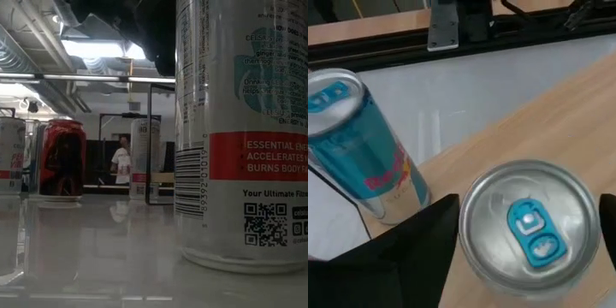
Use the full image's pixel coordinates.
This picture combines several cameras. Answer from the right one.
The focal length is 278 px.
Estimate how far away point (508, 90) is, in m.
0.41
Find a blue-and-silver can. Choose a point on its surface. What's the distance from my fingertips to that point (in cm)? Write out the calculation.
Where the fingertips would meet: pixel (527, 204), depth ~ 11.0 cm
Blue-and-silver can: pixel (346, 138), depth ~ 14.7 cm
Forward = object depth - fingertip depth = 14.7 - 11.0 = 3.7 cm
Right of the fingertips ~ -9.3 cm
Down from the fingertips ~ -2.9 cm
Distance = sqrt(forward**2 + right**2 + down**2) = sqrt(3.7**2 + (-9.3)**2 + (-2.9)**2) = 10.4 cm
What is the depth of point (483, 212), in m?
0.11
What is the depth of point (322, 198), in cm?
33.0
